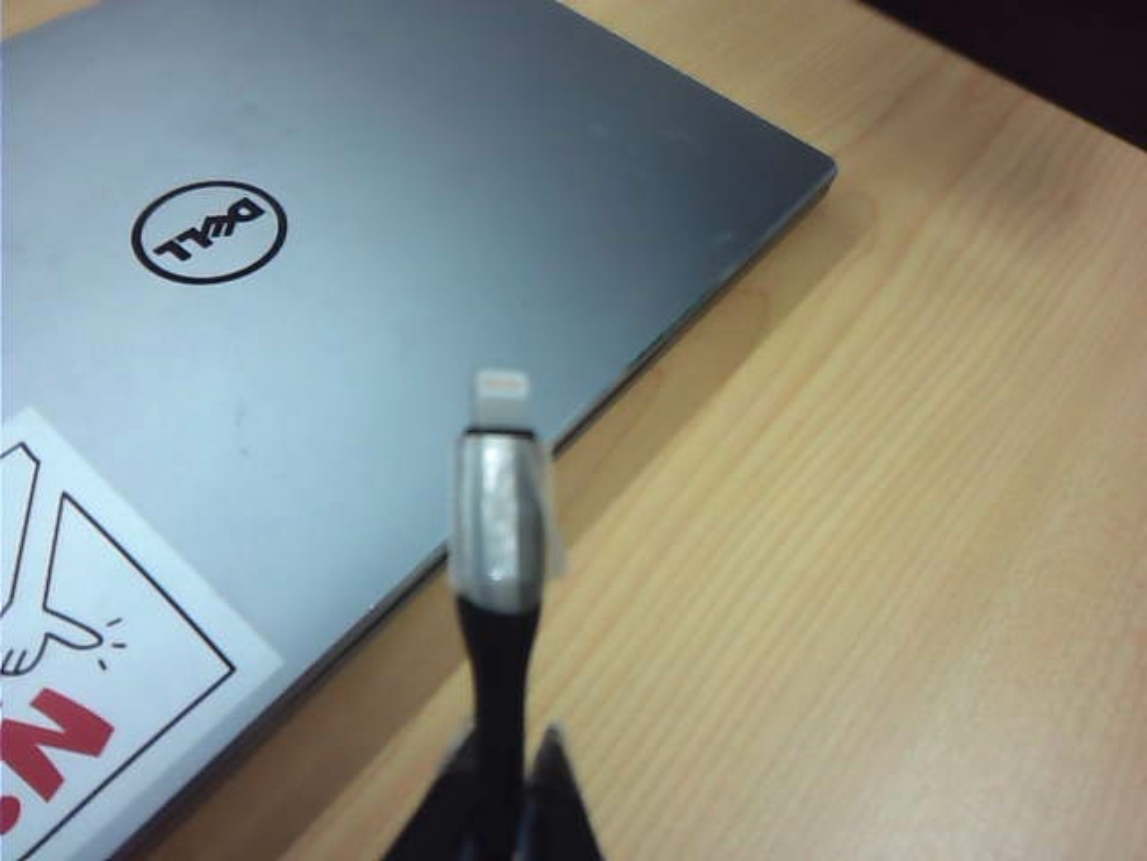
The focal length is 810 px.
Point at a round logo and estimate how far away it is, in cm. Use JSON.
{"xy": [212, 232], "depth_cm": 22.6}
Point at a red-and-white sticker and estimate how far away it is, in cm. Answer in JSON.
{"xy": [126, 655], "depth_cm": 16.3}
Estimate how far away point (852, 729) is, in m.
0.189
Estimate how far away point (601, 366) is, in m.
0.216
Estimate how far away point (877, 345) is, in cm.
25.4
